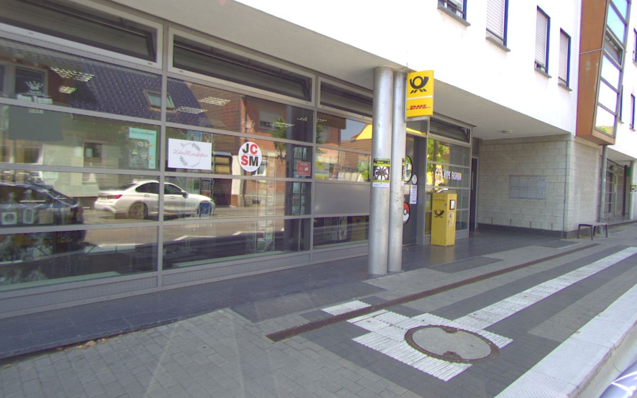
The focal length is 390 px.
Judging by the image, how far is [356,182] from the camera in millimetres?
7079

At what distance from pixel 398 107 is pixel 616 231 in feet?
40.6

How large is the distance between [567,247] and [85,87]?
35.4 feet

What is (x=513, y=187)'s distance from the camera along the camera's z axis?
41.6 ft

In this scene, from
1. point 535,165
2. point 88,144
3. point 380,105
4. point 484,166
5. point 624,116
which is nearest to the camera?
point 88,144

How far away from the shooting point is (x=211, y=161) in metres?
4.96

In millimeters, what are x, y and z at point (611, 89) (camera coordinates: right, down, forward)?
(9881, -3568, 13160)

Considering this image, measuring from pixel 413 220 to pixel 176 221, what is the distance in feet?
19.1

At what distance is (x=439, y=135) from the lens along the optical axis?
934cm

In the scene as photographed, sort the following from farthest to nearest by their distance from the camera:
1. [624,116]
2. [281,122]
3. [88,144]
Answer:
1. [624,116]
2. [281,122]
3. [88,144]

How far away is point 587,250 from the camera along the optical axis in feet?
30.2

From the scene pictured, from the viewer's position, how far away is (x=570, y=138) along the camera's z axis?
11481mm

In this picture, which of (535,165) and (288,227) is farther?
(535,165)

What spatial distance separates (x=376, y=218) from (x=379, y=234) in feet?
0.76

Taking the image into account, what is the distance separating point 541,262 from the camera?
7288 mm

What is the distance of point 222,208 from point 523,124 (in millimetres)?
8340

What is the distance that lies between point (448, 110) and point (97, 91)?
23.9 feet

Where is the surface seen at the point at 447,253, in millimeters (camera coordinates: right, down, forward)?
(2867, 1166, 8658)

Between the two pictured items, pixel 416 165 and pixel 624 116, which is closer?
pixel 416 165

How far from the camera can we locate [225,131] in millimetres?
4992

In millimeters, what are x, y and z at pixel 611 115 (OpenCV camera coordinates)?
(9843, -2688, 13123)

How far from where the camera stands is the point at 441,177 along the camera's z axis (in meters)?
9.48

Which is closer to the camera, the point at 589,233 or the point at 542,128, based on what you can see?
the point at 542,128
